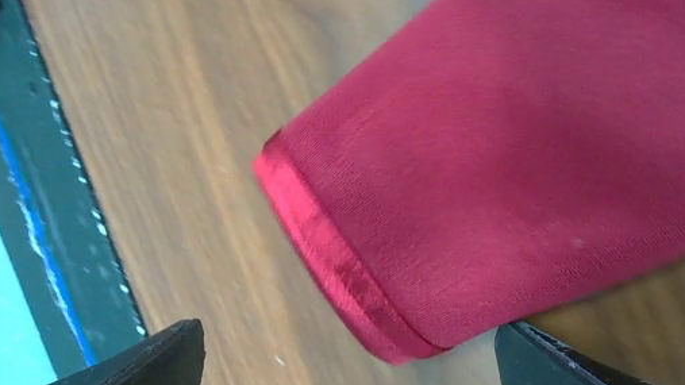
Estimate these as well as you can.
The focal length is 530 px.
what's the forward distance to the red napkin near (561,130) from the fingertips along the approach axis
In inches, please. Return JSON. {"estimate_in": 0.6}
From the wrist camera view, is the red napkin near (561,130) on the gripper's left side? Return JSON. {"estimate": false}
